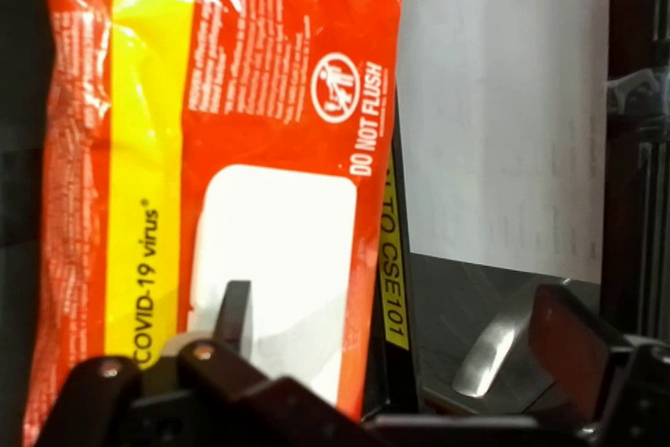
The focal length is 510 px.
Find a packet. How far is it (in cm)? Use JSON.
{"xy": [229, 149], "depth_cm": 16.5}
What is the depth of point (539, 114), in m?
0.293
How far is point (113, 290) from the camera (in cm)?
15.6
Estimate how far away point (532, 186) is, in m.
0.312
